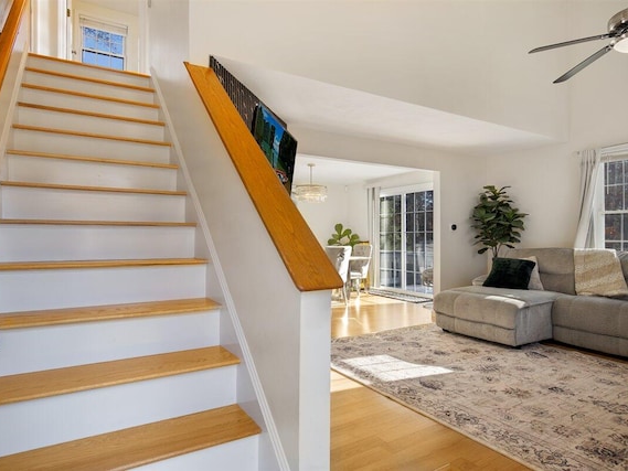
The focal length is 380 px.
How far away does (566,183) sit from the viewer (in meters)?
5.17

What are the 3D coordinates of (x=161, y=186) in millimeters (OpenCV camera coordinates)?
(-1017, -324, 2540)

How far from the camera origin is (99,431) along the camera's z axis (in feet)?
4.42

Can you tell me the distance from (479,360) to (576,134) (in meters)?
3.50

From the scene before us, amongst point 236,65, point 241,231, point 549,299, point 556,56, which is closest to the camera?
point 241,231

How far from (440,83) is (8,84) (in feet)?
11.7

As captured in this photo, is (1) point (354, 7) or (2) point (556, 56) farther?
(2) point (556, 56)

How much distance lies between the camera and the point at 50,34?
4.73m

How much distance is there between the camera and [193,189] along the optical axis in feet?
7.59

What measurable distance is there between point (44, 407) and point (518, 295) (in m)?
4.24

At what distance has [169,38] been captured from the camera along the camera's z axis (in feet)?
10.2

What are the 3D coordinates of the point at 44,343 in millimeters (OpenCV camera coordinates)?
(-1016, 408, 1432)

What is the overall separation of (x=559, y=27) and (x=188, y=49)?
494 cm

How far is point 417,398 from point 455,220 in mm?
3828

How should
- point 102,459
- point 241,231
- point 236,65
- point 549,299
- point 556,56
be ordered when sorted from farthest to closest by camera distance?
point 556,56, point 549,299, point 236,65, point 241,231, point 102,459

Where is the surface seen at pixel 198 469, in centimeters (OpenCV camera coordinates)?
(-40, 80, 131)

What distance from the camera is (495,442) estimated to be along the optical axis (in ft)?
6.87

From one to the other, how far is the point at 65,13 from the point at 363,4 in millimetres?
4542

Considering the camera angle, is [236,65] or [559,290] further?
[559,290]

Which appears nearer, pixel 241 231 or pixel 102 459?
pixel 102 459

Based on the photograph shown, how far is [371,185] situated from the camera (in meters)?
8.51

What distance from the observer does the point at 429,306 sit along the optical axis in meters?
6.29

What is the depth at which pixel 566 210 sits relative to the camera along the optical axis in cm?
516
